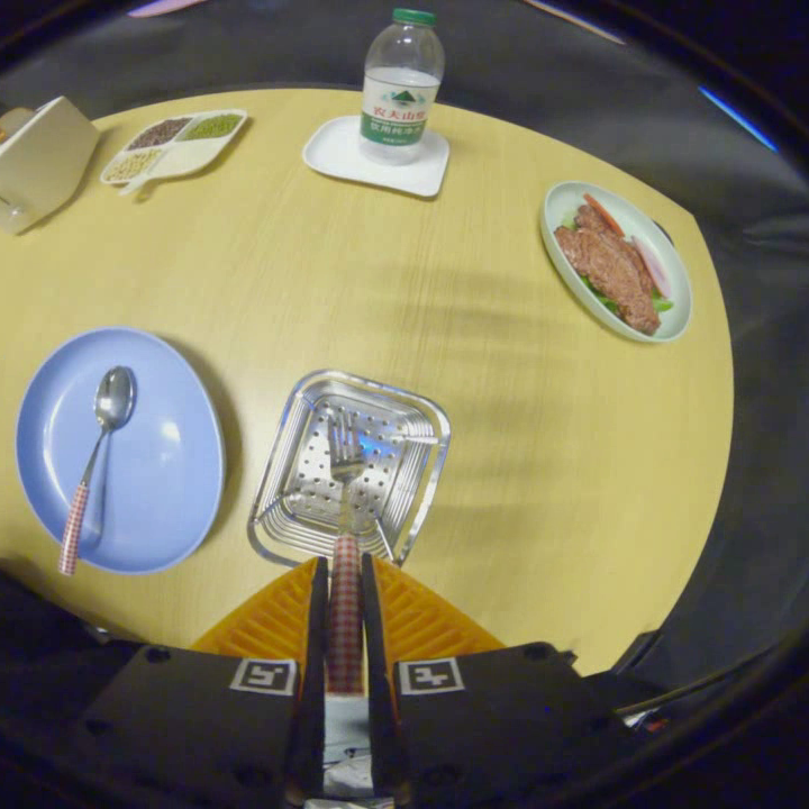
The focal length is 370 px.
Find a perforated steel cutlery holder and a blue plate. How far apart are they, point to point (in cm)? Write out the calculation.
Perforated steel cutlery holder: pixel (416, 421), depth ≈ 25.8 cm
Blue plate: pixel (163, 479), depth ≈ 25.7 cm
Gap across the image ≈ 20.0 cm
Depth gap = 25.8 - 25.7 = 0.1 cm
Straight-line distance = √(gap across the image² + depth gap²) = √(20.0² + 0.1²) = 20.0 cm
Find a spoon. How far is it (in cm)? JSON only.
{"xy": [114, 396], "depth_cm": 25.1}
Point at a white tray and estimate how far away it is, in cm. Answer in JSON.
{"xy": [347, 153], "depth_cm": 27.2}
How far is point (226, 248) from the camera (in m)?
0.272
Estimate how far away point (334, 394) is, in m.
0.255
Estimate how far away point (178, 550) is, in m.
0.234
